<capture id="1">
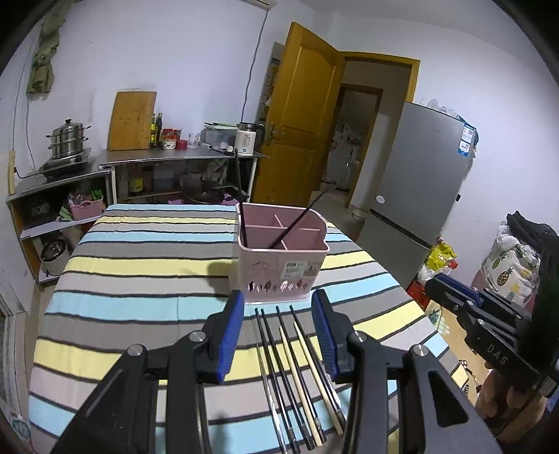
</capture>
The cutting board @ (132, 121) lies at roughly 41.7 inches from the camera.
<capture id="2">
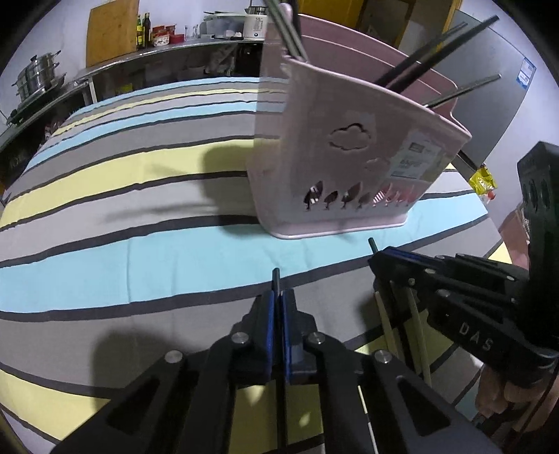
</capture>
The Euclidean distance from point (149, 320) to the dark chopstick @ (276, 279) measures 3.2 inches.
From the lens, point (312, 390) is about 3.8 inches away.
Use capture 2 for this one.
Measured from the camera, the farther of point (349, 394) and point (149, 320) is point (149, 320).
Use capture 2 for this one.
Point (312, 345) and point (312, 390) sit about 2.0 inches from each other.
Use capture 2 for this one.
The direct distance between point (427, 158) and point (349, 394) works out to 5.5 inches.
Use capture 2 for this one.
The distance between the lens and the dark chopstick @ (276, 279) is 5.1 inches.
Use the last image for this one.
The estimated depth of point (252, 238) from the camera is 5.6 inches.
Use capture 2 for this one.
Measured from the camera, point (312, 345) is 2.9 inches away.
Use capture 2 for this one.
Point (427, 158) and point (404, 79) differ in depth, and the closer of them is point (404, 79).
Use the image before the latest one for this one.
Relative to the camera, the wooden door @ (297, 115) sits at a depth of 64.4 inches.
